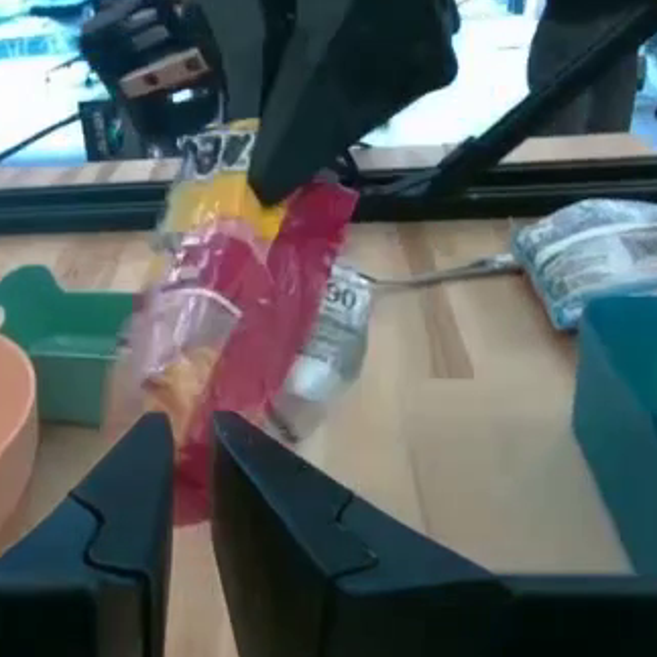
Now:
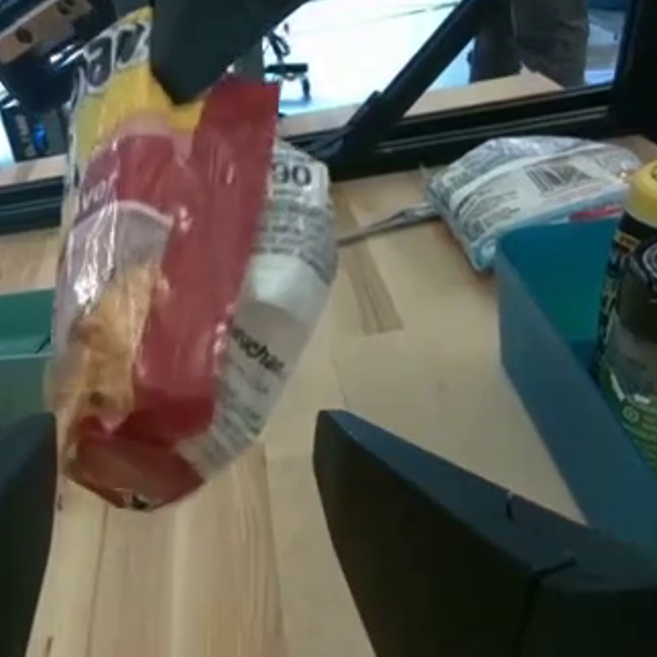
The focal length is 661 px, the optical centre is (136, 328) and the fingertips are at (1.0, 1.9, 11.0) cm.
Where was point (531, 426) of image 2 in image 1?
[596, 491]
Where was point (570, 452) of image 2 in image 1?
[635, 524]
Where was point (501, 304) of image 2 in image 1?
[580, 368]
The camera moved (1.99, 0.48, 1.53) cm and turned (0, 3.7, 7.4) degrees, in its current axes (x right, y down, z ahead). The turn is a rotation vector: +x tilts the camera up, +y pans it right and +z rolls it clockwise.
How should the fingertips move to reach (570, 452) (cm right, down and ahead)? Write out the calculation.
In image 1: (635, 524)
Lens distortion: small, but the point shifts too little to triangulate reliably
Depth by eye ≈ 26.1 cm
Right of the camera ≈ 17.4 cm
Down from the camera ≈ 5.0 cm
From the fingertips = (right, down, depth) - fingertips = (17.4, 5.0, 26.1) - (1.0, 1.9, 11.0) = (16.4, 3.1, 15.1) cm
Would closing now pinch that exact spot? no
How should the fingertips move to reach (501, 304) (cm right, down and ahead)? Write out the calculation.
In image 1: (580, 368)
Lens distortion: small, but the point shifts too little to triangulate reliably
Depth by eye ≈ 31.7 cm
Right of the camera ≈ 17.7 cm
Down from the camera ≈ -1.2 cm
From the fingertips = (right, down, depth) - fingertips = (17.7, -1.2, 31.7) - (1.0, 1.9, 11.0) = (16.7, -3.1, 20.7) cm
Would closing now pinch that exact spot? no
